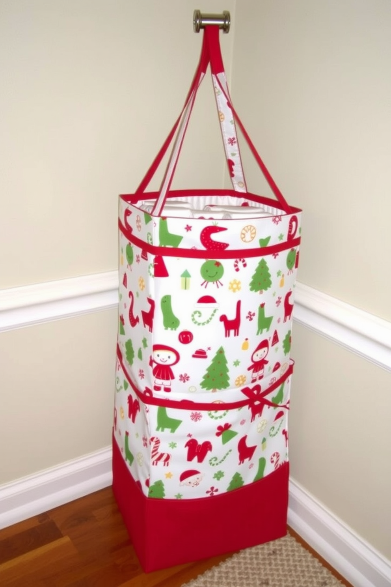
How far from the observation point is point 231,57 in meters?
1.42

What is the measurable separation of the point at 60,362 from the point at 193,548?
0.60 metres

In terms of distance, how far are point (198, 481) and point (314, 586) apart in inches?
17.1

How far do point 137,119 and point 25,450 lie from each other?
96cm

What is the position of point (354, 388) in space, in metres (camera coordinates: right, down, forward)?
(0.39, 0.23, 1.21)

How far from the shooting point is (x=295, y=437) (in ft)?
4.67

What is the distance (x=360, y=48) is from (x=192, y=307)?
0.65 meters

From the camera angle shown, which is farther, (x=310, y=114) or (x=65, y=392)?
(x=65, y=392)

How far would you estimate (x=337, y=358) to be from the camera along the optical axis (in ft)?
4.07

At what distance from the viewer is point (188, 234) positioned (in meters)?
0.99

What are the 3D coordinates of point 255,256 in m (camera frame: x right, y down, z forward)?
(0.13, -0.08, 1.05)

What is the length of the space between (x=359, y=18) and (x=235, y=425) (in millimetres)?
934

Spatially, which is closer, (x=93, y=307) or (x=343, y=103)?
(x=343, y=103)

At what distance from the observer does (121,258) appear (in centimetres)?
124

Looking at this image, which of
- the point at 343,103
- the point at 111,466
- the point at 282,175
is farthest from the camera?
the point at 111,466

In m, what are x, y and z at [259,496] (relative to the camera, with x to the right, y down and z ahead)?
(0.17, 0.53, 1.29)

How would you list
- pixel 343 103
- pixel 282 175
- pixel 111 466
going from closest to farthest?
pixel 343 103
pixel 282 175
pixel 111 466

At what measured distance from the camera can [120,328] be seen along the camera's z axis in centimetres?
131

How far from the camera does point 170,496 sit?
118 centimetres

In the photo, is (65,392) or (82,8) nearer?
(82,8)

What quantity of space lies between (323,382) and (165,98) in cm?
86

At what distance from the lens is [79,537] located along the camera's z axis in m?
1.38

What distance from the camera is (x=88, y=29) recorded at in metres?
1.17
